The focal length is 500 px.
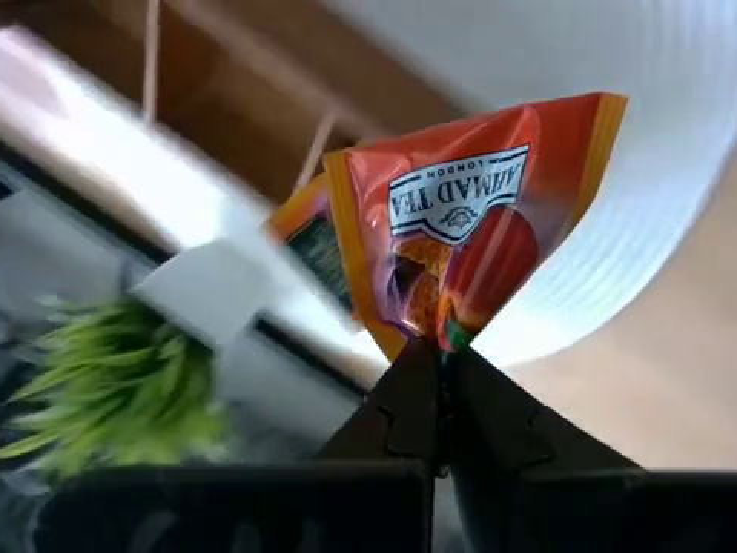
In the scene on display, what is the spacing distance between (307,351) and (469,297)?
32.1 cm

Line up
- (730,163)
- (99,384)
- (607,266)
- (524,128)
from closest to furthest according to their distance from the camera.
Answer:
(524,128)
(730,163)
(607,266)
(99,384)

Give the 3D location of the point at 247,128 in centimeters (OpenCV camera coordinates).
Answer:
(-5.8, -7.2, 24.7)

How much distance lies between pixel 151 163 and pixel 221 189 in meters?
0.057

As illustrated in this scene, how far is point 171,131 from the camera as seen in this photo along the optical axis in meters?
0.232

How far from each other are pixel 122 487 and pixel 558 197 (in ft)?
0.261

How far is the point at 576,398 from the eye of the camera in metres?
0.291

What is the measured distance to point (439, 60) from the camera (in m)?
0.197

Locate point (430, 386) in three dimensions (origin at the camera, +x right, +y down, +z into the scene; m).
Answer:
(0.010, 0.018, 0.080)

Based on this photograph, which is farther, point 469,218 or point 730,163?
point 730,163

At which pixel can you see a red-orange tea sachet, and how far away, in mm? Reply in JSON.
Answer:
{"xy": [465, 215], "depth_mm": 93}

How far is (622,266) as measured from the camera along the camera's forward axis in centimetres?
21.7

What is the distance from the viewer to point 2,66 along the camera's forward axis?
1.148 feet

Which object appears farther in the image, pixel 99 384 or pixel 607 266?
pixel 99 384

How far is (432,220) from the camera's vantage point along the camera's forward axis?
0.312 feet

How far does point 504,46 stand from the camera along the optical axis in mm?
182

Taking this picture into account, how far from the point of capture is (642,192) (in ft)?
0.627

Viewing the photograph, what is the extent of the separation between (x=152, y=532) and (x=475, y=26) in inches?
7.55
